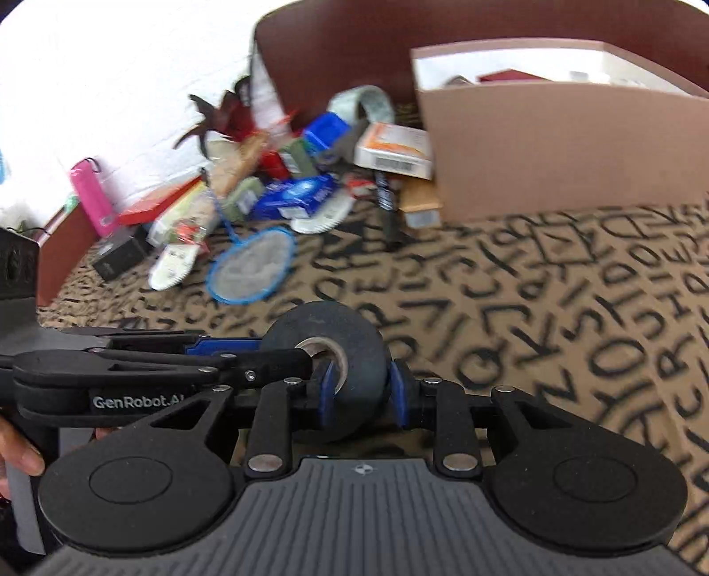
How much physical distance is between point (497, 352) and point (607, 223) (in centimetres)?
16.1

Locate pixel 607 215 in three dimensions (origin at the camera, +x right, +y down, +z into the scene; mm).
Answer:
(209, -63, 222)

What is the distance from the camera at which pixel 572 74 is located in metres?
0.25

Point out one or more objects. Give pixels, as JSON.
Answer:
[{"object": "dark grey tape roll", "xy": [326, 368]}]

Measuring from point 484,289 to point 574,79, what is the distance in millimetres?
283

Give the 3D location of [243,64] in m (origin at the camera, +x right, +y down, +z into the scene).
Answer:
(-0.191, -0.356, 0.409)

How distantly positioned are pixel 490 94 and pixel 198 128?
0.46 metres

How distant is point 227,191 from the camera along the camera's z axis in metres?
0.37

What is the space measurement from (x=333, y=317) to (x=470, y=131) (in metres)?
0.16

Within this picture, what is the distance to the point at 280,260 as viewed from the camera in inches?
11.49

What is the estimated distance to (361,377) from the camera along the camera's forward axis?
132 mm

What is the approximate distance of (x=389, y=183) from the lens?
0.954 ft

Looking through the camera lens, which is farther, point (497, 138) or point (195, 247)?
point (195, 247)

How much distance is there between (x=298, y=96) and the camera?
17.13 inches

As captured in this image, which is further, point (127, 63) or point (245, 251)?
point (127, 63)

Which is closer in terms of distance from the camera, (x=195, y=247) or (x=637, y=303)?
(x=637, y=303)

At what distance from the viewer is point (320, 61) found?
1.287ft

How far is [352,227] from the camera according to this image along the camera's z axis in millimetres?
300
